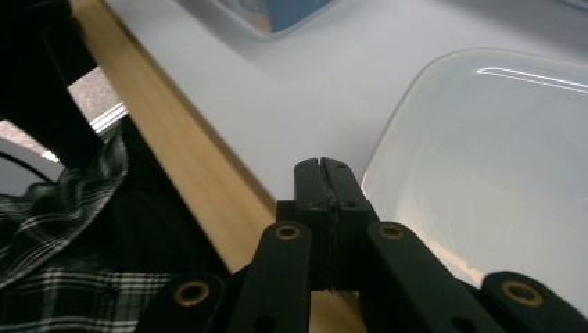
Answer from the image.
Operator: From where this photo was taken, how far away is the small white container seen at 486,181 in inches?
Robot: About 7 in
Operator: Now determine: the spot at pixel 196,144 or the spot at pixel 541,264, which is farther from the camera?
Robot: The spot at pixel 196,144
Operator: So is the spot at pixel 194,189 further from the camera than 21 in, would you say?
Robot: No
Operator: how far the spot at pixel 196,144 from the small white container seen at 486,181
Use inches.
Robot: About 8 in
